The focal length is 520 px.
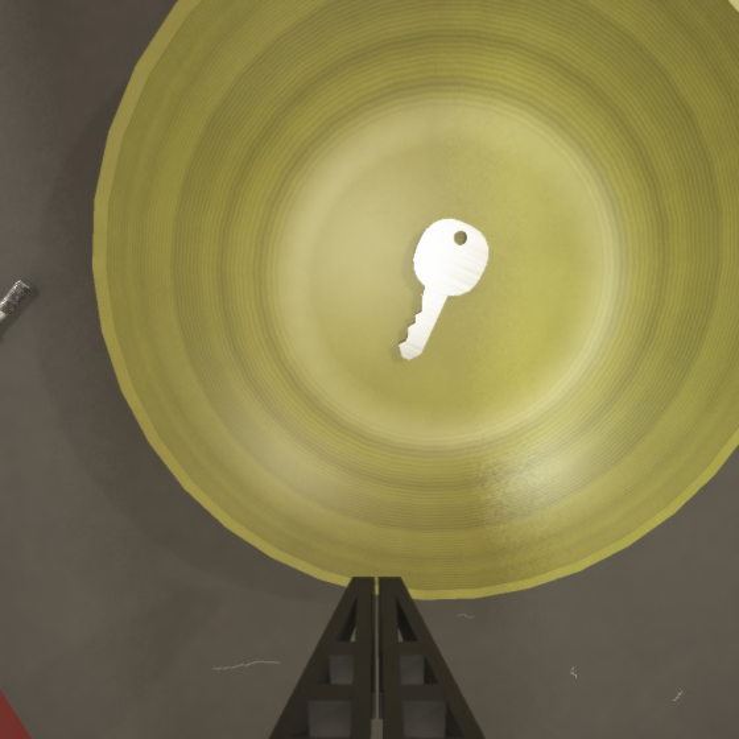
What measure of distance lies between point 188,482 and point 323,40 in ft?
0.37

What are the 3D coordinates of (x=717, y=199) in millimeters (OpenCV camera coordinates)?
(88, -43, 131)

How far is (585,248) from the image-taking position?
14.6 cm

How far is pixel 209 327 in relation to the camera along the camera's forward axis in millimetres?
139

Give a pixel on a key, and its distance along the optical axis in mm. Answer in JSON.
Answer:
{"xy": [442, 275], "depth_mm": 143}

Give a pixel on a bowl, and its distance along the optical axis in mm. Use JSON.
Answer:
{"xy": [317, 287], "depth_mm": 147}

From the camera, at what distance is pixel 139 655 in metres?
0.18

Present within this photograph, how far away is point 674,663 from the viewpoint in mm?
190

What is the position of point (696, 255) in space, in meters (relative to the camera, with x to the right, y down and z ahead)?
(0.087, -0.030, 0.137)

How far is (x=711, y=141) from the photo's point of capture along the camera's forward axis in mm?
126

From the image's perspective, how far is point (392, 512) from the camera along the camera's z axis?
0.15 metres

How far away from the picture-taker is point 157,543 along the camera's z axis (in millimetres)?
170

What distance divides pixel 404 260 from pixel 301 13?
0.206 ft

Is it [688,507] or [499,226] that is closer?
[499,226]

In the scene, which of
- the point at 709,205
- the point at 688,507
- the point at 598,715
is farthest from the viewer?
the point at 598,715

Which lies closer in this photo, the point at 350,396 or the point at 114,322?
the point at 114,322

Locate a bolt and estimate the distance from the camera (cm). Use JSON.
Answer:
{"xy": [15, 297], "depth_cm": 14.4}

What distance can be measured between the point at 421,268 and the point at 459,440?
0.05m

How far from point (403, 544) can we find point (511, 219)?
0.10 metres

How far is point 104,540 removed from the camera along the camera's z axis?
16.9 cm
